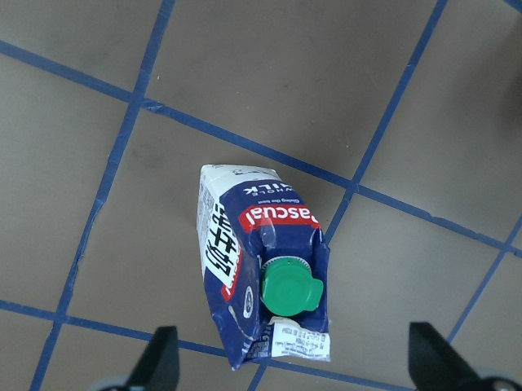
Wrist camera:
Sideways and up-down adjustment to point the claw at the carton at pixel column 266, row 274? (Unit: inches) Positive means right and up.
(-0.4, 0.3)
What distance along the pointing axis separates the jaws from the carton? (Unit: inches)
2.0
